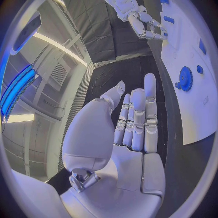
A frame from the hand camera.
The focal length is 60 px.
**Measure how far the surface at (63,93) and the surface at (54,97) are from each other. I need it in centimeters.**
about 28.6cm

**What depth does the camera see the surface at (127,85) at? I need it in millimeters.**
about 848mm

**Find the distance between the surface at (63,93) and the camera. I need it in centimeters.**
about 153.3cm

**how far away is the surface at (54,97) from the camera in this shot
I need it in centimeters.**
about 137.6cm

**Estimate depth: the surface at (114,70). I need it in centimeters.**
about 110.3cm

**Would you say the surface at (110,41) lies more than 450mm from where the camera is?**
yep

